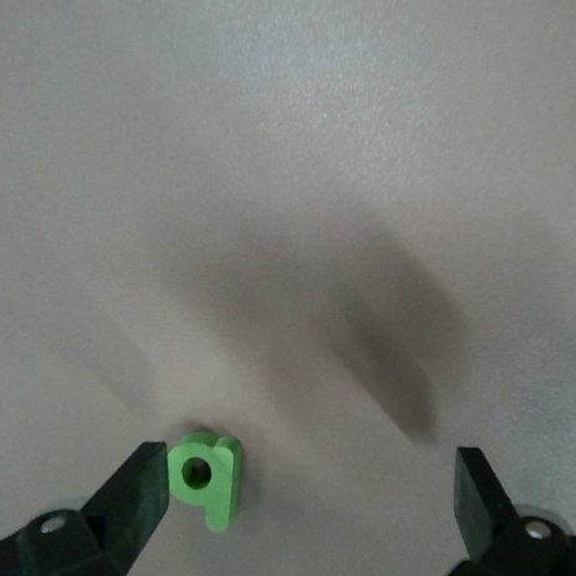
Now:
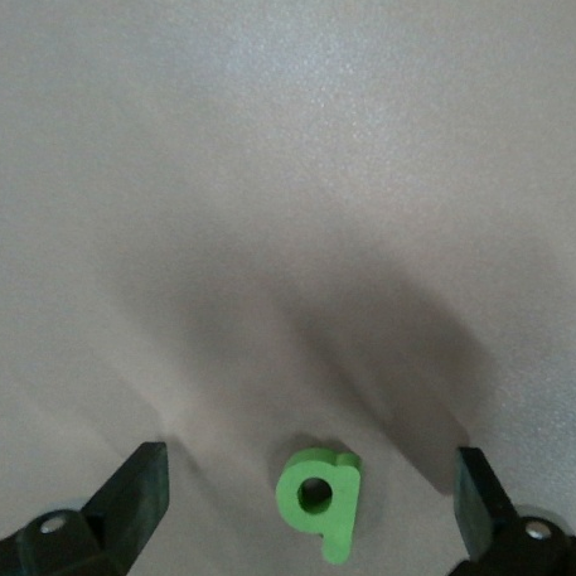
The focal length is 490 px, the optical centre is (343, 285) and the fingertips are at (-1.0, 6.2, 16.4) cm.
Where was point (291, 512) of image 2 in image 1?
[178, 487]
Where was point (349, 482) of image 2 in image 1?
[225, 461]
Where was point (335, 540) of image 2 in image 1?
[216, 511]
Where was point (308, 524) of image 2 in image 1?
[192, 497]
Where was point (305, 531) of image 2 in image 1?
[190, 503]
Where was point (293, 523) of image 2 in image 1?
[179, 496]
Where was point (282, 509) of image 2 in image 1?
[172, 484]
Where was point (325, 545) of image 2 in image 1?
[208, 515]
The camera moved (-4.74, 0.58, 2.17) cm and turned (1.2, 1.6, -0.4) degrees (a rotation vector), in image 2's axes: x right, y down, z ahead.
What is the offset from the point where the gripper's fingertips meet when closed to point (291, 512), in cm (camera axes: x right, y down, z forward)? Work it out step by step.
Same point in image 1: (178, 487)
Lens distortion: small
Corrected for the turn = (178, 487) rotated by (-1.2, -1.6, 0.4) degrees = (160, 500)
Disparity in x = 160 - 291 = -131 px
Pixels from centre = 160 - 343 = -183 px
Depth = (focal length * move right - pixels from centre * move ahead) / disparity = (490 * (-4.74) - (-183) * 2.17) / (-131) = (-2322.6 - (-397.11)) / (-131) = -1925.49 / (-131) = 14.7 cm
Right of the camera = (x - centre x) * depth / focal length = (291 - 343) * 14.7 / 490 = -1.6 cm
Down from the camera = (y - centre y) * depth / focal length = (512 - 285) * 14.7 / 490 = 6.8 cm
From the fingertips = (right, down, depth) - fingertips = (-1.6, 6.8, 14.7) - (-1.0, 6.2, 16.4) = (-0.6, 0.6, -1.7) cm
If I closed now, would that point be between the fingertips? yes
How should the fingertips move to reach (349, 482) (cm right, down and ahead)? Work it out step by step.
Same point in image 1: (225, 461)
Lens distortion: small
Corrected for the turn = (225, 461) rotated by (-1.2, -1.6, 0.4) degrees = (208, 473)
Disparity in x = 208 - 349 = -141 px
Pixels from centre = 208 - 343 = -135 px
Depth = (focal length * move right - pixels from centre * move ahead) / disparity = (490 * (-4.74) - (-135) * 2.17) / (-141) = (-2322.6 - (-292.95)) / (-141) = -2029.65 / (-141) = 14.4 cm
Right of the camera = (x - centre x) * depth / focal length = (349 - 343) * 14.4 / 490 = 0.2 cm
Down from the camera = (y - centre y) * depth / focal length = (482 - 285) * 14.4 / 490 = 5.8 cm
From the fingertips = (right, down, depth) - fingertips = (0.2, 5.8, 14.4) - (-1.0, 6.2, 16.4) = (1.2, -0.4, -2.0) cm
If I closed now, would that point be between the fingertips? yes
